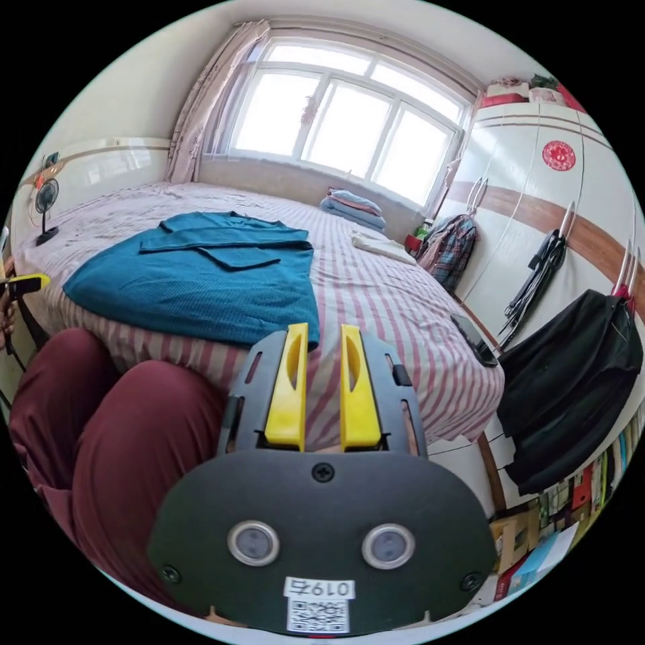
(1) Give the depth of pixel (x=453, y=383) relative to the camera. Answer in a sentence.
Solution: From where the picture was taken, pixel (x=453, y=383) is about 351 millimetres away.
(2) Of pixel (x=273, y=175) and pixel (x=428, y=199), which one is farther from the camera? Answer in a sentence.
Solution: In this photo, of pixel (x=428, y=199) and pixel (x=273, y=175), the more distant one is pixel (x=428, y=199).
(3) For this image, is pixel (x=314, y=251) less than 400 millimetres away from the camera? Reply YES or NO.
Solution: NO.
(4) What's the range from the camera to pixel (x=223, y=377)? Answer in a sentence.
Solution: Looking through the camera, pixel (x=223, y=377) is about 263 millimetres away.
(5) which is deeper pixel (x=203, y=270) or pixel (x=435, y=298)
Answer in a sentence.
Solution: Out of pixel (x=203, y=270) and pixel (x=435, y=298), the one further from the camera is pixel (x=435, y=298).
